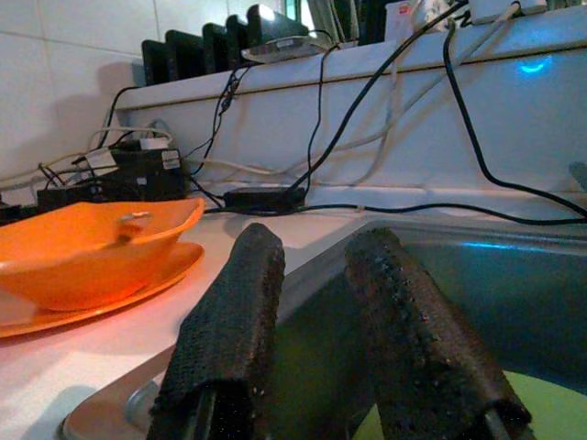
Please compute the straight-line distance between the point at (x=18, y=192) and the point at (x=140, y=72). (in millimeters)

379 mm

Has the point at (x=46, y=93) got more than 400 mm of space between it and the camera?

yes

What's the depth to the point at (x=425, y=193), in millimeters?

505 mm

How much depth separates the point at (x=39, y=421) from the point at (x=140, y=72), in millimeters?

689 mm

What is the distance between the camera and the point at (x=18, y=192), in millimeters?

696 mm

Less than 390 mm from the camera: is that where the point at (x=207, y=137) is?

no

